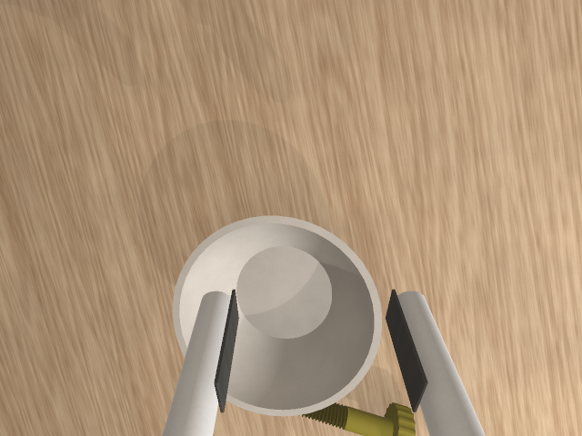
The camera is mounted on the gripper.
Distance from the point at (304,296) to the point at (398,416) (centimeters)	10.5
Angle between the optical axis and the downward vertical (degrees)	10
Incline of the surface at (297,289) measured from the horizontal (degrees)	0
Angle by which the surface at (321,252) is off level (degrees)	55
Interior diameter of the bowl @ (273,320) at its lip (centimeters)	12.1
